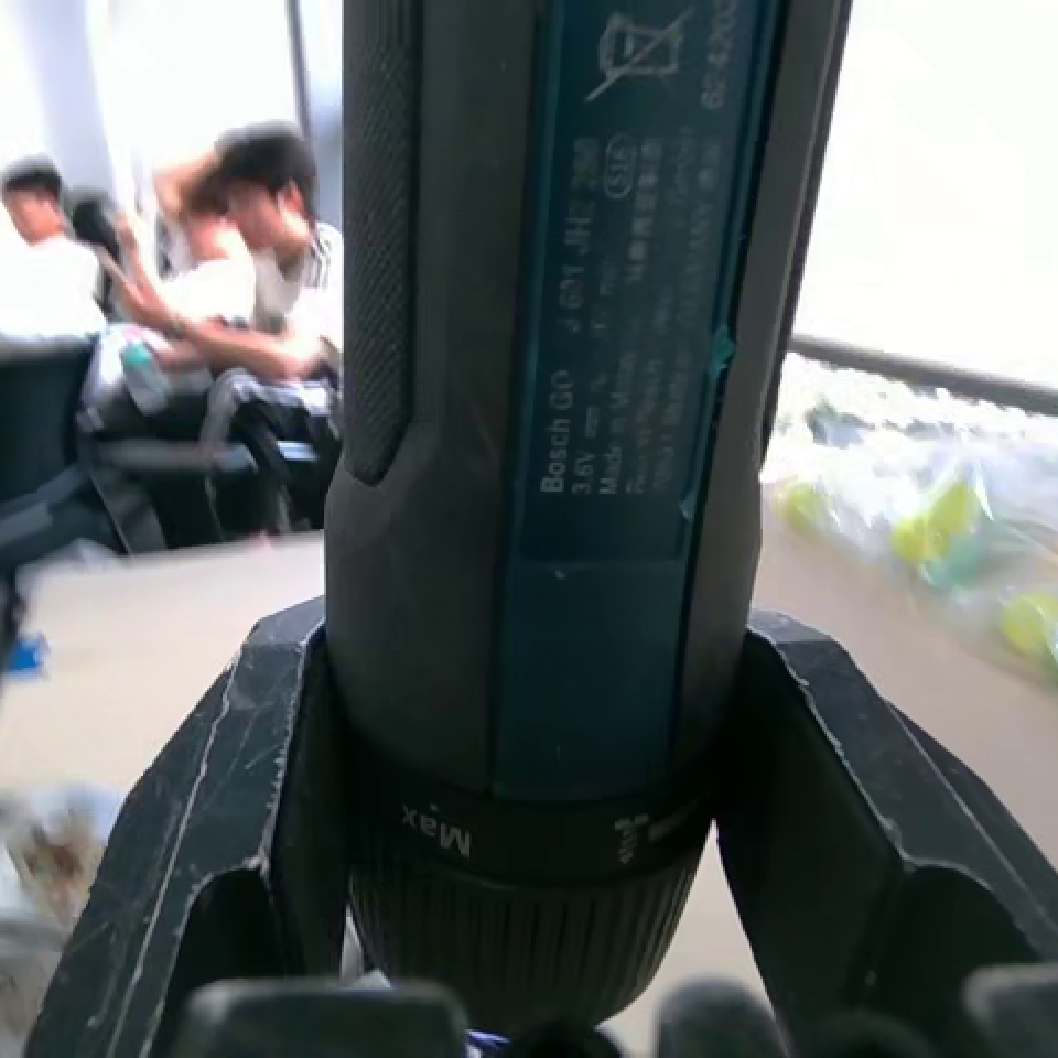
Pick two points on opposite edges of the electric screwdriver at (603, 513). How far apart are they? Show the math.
Real size: about 3.3 cm
Edges: (329, 504), (757, 519)
Size in the image = sqrt((757 - 329)^2 + (519 - 504)^2) = 428 px
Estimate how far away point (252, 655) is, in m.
0.076
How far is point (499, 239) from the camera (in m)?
0.056
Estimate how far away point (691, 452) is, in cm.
6.0
